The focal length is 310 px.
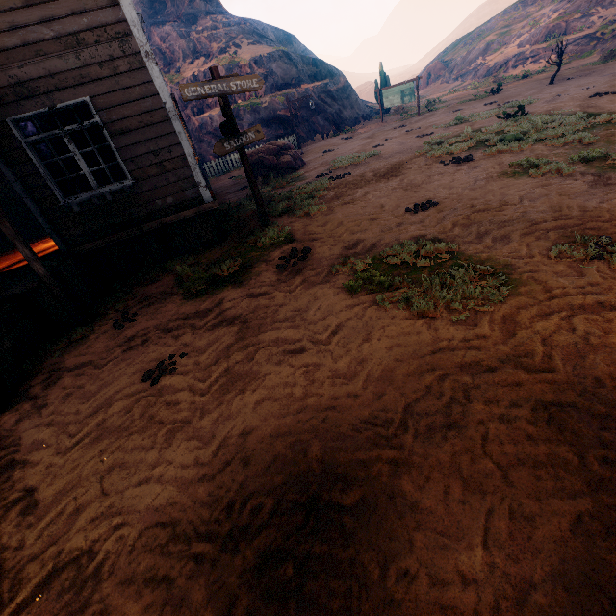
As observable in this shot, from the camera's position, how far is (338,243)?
579 centimetres

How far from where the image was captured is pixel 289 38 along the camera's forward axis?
40.1 m

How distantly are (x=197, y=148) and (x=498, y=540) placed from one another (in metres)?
25.2

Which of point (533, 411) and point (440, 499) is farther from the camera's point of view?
point (533, 411)

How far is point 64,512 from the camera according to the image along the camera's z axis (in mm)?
2482

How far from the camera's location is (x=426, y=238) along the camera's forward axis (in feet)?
16.7

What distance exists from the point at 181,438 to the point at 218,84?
650 cm

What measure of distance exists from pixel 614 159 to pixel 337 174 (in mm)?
7235

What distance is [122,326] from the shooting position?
5078 mm

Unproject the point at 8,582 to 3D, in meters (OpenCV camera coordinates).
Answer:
(-2.06, 1.89, 2.12)

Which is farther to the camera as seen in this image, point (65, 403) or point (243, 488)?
point (65, 403)

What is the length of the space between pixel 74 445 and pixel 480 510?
3.61 meters

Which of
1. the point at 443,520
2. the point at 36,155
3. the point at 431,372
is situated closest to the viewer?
the point at 443,520

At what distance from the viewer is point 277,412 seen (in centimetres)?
277

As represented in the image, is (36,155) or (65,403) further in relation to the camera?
(36,155)

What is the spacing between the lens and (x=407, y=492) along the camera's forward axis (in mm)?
1992

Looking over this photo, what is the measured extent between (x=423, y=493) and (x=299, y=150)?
19961 millimetres

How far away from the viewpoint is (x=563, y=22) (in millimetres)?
27344

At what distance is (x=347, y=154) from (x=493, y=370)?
45.5ft

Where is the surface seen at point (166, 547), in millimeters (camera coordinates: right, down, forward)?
(-942, 1597, 2057)

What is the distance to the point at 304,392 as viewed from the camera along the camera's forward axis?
9.53ft

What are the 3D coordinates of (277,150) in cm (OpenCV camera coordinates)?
(-140, -728, 1426)

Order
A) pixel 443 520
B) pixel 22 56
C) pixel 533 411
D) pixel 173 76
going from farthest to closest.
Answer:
pixel 173 76
pixel 22 56
pixel 533 411
pixel 443 520
